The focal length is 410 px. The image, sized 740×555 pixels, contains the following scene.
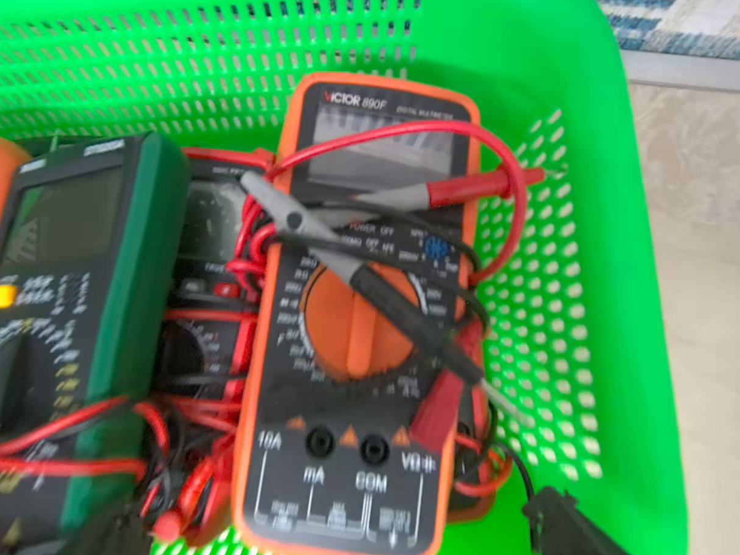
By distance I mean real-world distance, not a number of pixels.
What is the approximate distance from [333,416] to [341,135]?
0.333 feet

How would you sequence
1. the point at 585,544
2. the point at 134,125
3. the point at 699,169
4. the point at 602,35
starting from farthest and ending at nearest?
the point at 699,169 → the point at 134,125 → the point at 602,35 → the point at 585,544

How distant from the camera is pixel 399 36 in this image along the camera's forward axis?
0.199 metres

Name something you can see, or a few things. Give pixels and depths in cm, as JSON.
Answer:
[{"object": "orange multimeter", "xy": [356, 321], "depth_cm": 14.6}]

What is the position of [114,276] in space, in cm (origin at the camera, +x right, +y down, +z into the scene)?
(-9.3, 0.0, 14.2)

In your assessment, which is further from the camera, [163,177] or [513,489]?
[513,489]

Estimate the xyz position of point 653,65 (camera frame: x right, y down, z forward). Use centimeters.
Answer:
(18.4, -12.9, 28.8)

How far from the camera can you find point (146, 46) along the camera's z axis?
194 mm

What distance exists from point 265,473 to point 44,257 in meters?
0.120

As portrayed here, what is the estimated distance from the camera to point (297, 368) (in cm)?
14.3

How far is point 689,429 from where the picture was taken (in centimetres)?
22.7

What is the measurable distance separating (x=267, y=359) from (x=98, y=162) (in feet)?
0.344

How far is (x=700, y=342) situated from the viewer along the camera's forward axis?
23.6 centimetres

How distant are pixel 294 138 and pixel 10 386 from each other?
0.136 m

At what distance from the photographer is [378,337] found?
147 millimetres

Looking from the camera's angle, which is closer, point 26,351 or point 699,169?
point 26,351

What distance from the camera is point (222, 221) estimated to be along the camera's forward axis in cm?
19.4

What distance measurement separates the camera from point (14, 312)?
0.149 metres
